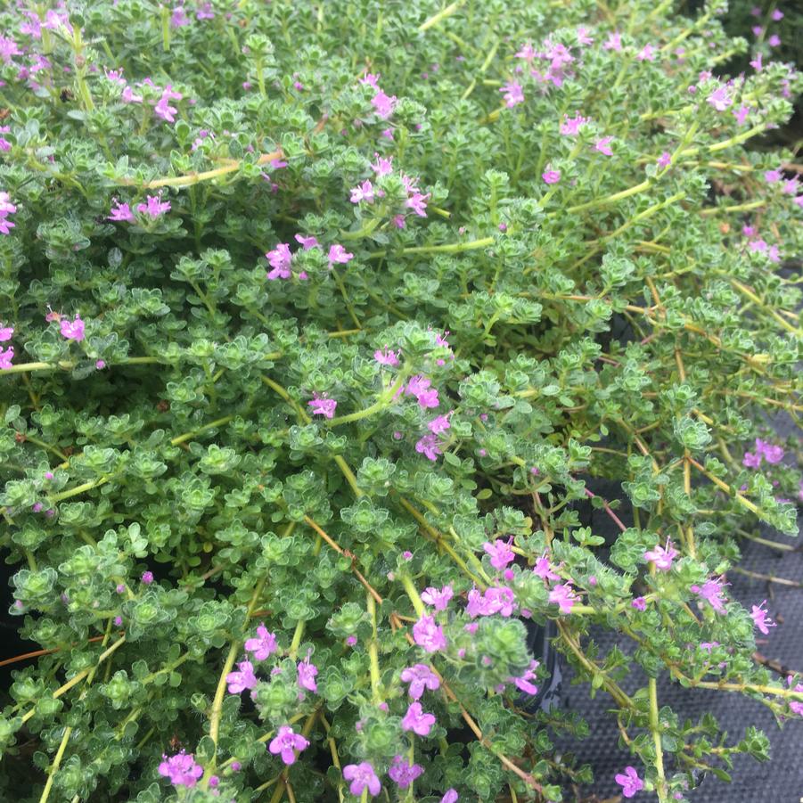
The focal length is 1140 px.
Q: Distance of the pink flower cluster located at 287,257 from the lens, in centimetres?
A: 26.9 cm.
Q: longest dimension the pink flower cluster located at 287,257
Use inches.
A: 0.8 in.
